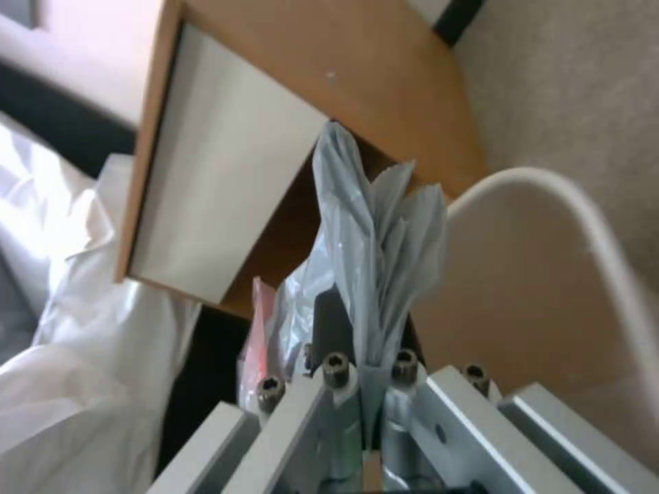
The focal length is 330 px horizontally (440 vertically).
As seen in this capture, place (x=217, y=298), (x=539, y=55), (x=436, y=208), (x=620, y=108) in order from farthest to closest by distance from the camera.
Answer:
(x=217, y=298), (x=539, y=55), (x=620, y=108), (x=436, y=208)

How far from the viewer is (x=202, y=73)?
0.307 meters

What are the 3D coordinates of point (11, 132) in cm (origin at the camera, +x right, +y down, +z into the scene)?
(-58.9, -16.2, 60.9)

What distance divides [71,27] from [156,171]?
1.427ft

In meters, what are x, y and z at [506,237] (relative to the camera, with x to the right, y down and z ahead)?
(0.103, -0.006, 0.194)

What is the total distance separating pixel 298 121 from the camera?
34.9 centimetres

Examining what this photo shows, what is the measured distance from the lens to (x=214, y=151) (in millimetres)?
369

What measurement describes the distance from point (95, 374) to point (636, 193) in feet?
2.237

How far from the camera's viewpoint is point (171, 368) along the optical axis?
0.574 m

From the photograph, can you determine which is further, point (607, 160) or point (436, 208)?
point (607, 160)

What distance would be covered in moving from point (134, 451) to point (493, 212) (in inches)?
20.81

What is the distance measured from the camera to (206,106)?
33.1 centimetres

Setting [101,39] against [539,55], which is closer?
[539,55]

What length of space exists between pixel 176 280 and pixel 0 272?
37.5cm

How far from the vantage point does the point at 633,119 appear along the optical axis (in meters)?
0.362

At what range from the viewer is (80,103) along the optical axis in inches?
27.72

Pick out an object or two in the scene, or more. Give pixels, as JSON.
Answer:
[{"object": "pinched garbage bag", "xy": [378, 261]}, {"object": "trash can", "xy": [549, 274]}]

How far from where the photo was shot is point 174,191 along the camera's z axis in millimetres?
405
